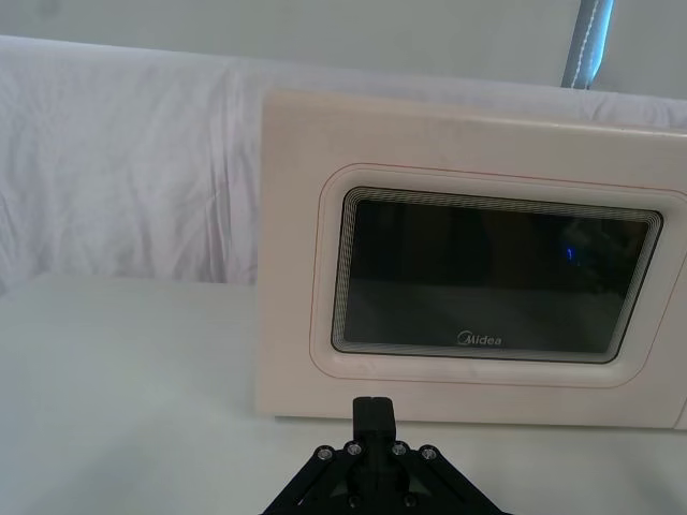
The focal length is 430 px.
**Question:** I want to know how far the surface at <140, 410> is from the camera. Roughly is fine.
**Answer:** 36 centimetres.

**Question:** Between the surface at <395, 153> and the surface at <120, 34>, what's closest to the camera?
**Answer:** The surface at <395, 153>.

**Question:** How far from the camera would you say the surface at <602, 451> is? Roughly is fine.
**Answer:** 35 centimetres.

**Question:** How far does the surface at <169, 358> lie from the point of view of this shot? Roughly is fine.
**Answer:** 43 centimetres.

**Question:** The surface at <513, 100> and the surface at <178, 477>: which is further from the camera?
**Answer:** The surface at <513, 100>.

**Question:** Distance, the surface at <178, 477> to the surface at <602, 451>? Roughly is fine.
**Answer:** 33 centimetres.

